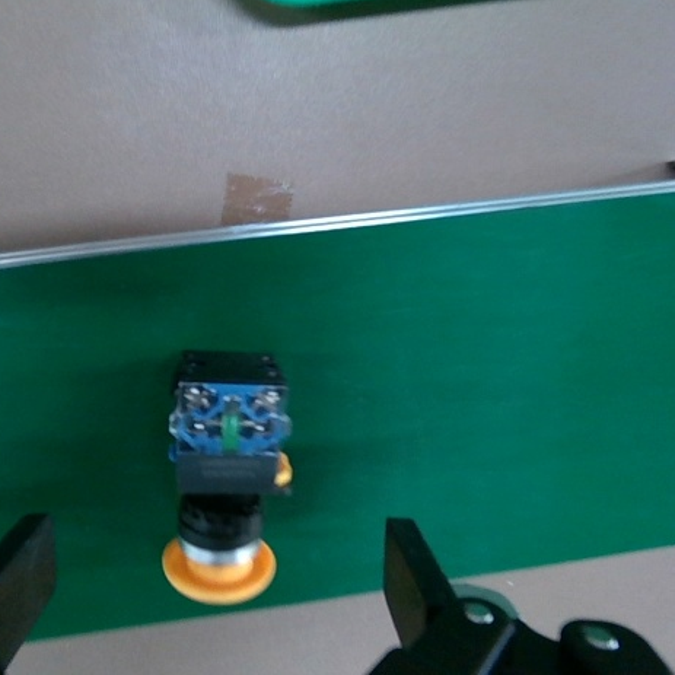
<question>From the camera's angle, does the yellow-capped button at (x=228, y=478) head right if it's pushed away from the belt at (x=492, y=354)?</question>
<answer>no</answer>
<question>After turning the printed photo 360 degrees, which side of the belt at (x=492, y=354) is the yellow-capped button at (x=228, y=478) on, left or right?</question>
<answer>left</answer>
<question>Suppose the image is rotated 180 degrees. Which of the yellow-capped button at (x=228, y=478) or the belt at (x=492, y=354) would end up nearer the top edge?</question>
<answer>the yellow-capped button</answer>
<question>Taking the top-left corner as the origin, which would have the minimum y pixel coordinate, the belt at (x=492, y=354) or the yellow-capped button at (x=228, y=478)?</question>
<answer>the belt</answer>
